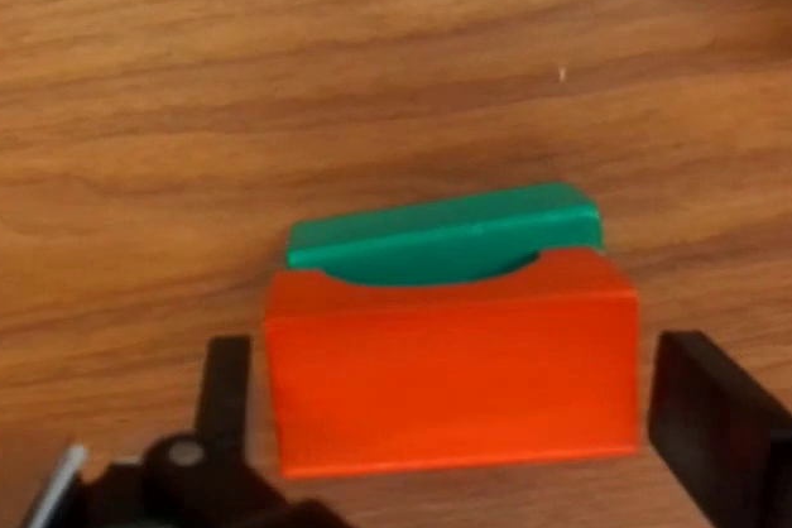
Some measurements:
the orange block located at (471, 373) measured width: 0.031 m
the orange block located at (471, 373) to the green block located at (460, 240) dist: 0.028 m
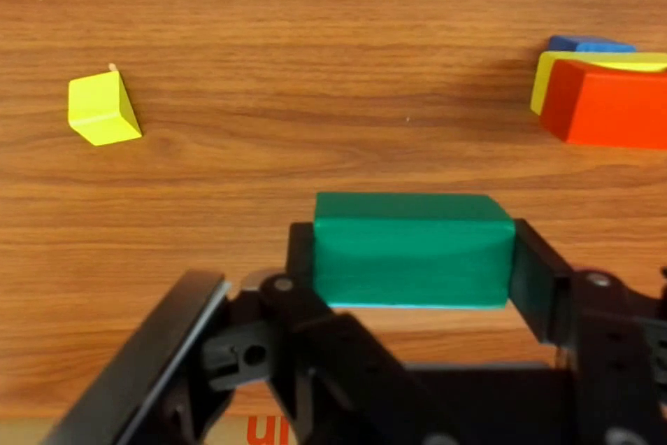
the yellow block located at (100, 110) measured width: 0.032 m
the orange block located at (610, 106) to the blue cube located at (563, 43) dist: 0.075 m
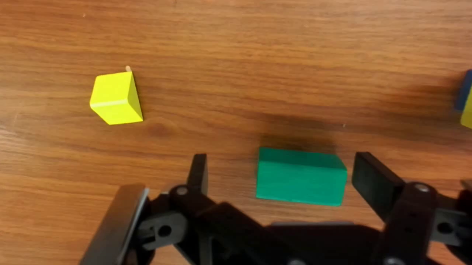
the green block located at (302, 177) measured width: 0.038 m
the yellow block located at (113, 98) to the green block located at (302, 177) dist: 0.141 m
